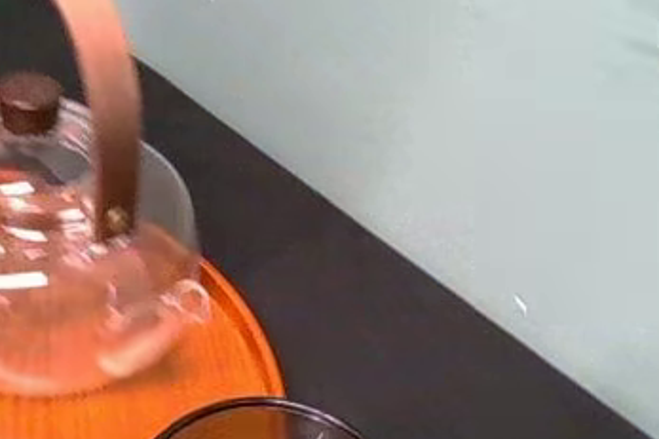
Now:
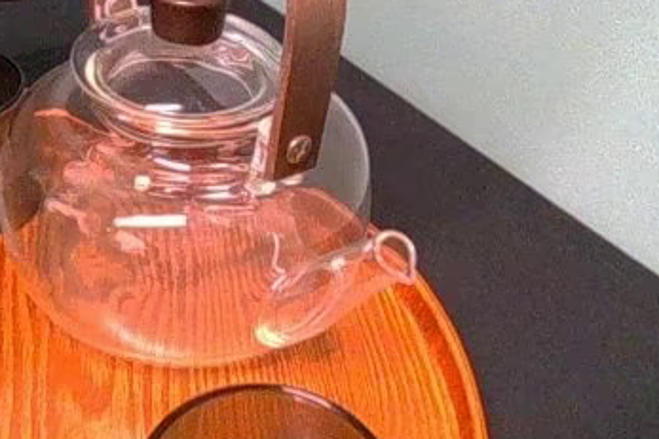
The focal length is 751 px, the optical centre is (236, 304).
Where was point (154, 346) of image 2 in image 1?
[22, 380]
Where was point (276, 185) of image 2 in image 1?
[105, 245]
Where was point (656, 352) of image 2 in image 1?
[444, 356]
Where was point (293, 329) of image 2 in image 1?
[131, 360]
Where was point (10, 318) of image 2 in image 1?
out of view
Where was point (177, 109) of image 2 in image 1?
[25, 188]
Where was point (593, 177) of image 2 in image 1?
[401, 211]
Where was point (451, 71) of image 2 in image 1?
[288, 120]
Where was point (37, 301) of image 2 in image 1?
out of view
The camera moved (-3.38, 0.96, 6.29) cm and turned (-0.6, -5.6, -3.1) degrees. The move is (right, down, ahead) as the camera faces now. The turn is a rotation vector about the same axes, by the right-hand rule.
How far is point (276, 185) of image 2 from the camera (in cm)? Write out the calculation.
In image 1: (105, 245)
Lens distortion: small
Corrected for the turn = (105, 245) rotated by (0.6, 5.6, 3.1) degrees = (183, 233)
Shift in x = 183 - 276 = -93 px
Pixels from centre = 183 - 236 = -53 px
Depth = (focal length * move right - pixels from centre * move ahead) / shift = (751 * (-3.38) - (-53) * 6.29) / (-93) = (-2538.38 - (-333.37)) / (-93) = -2205.01 / (-93) = 23.7 cm
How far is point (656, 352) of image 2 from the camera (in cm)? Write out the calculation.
In image 1: (444, 356)
Lens distortion: small
Corrected for the turn = (444, 356) rotated by (0.6, 5.6, 3.1) degrees = (522, 363)
Shift in x = 522 - 656 = -134 px
Pixels from centre = 522 - 236 = 286 px
Depth = (focal length * move right - pixels from centre * move ahead) / shift = (751 * (-3.38) - 286 * 6.29) / (-134) = (-2538.38 - 1798.94) / (-134) = -4337.32 / (-134) = 32.4 cm
